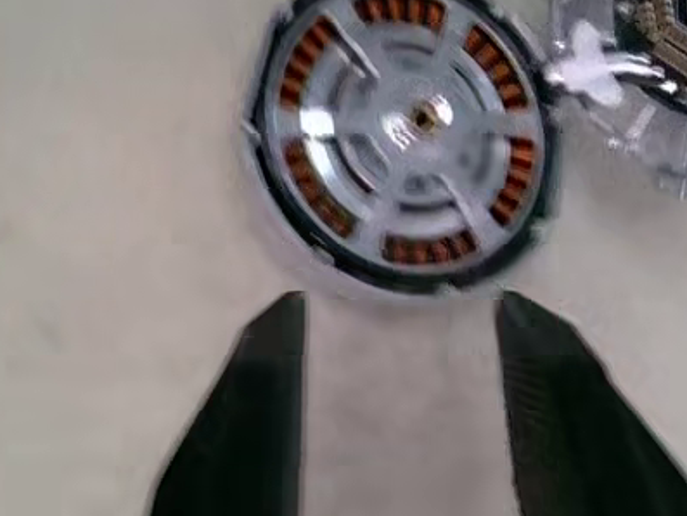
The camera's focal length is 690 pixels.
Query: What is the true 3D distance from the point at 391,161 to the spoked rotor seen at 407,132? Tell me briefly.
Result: My estimate is 0.4 inches.
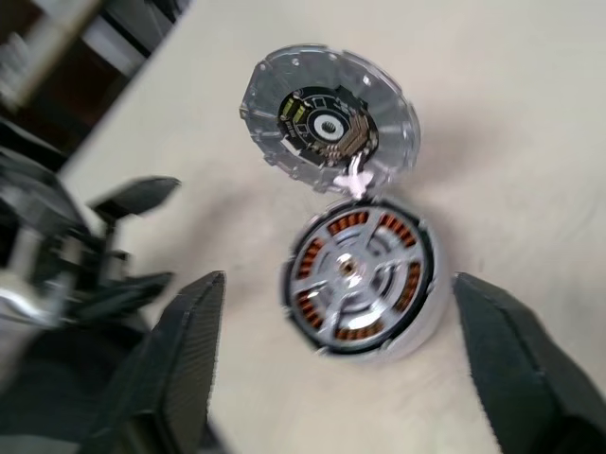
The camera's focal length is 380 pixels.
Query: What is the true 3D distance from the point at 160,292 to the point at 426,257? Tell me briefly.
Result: My estimate is 6.3 inches.
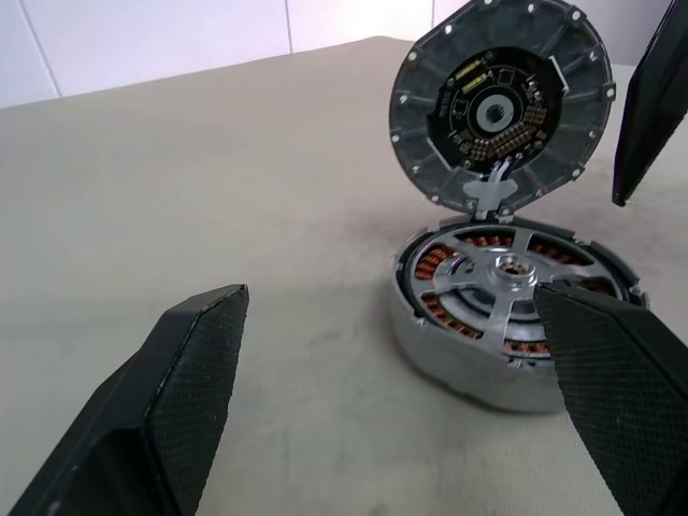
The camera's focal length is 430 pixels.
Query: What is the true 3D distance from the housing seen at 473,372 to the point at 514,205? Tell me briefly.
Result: My estimate is 3.3 inches.
